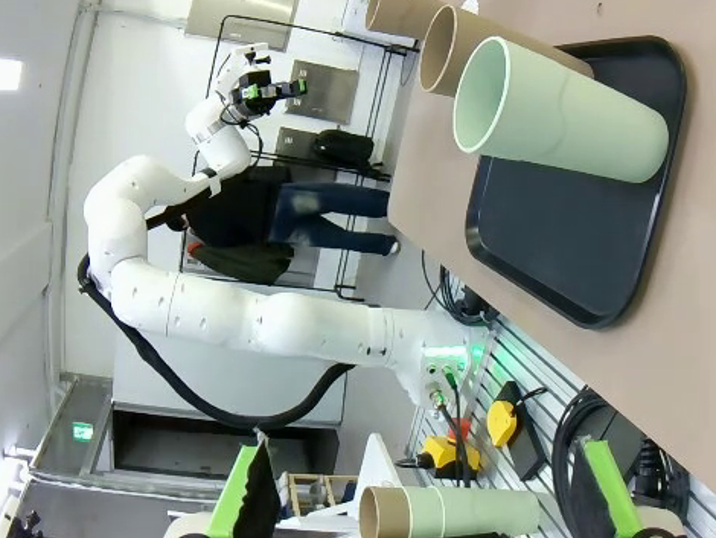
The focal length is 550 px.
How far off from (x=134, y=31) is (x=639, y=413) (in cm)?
459.7

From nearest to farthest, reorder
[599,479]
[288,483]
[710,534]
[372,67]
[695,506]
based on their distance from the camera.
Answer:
[599,479], [710,534], [695,506], [288,483], [372,67]

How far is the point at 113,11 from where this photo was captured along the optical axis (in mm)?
3877

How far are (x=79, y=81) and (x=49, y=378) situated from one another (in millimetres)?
2540

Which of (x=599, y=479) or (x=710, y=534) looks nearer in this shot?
(x=599, y=479)

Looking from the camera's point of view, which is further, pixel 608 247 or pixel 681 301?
pixel 608 247

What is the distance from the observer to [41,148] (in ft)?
11.816

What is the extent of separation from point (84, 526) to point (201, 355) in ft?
5.679

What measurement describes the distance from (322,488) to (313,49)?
3.259m

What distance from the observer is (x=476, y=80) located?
0.410 m

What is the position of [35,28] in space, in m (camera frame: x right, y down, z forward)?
(-2.180, -1.615, 3.031)

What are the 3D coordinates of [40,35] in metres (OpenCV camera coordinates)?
(-2.196, -1.599, 3.130)

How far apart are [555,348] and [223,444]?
519.5 centimetres

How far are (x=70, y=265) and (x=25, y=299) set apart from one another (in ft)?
2.844

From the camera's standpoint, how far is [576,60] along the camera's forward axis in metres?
0.507

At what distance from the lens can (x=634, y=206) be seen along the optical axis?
0.424 m

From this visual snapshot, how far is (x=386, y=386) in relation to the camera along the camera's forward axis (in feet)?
12.256

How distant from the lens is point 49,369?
4.339 m

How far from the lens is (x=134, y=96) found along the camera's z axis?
409.2 centimetres

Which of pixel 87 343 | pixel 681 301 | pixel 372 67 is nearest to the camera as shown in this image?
pixel 681 301

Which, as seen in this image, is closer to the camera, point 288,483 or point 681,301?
point 681,301

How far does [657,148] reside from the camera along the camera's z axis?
389mm

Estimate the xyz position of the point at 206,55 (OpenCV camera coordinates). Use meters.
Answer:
(-1.228, -1.697, 4.101)
